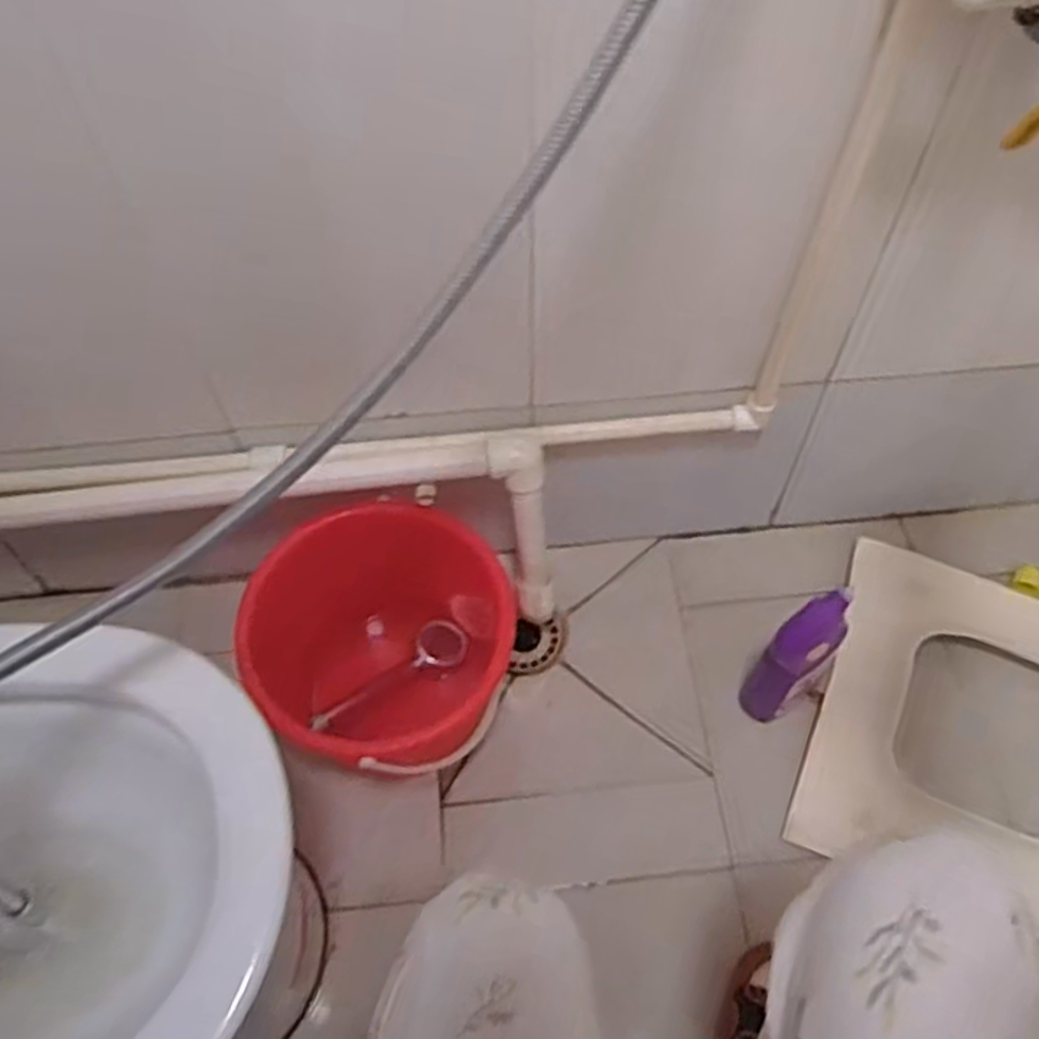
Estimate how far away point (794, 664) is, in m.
0.922
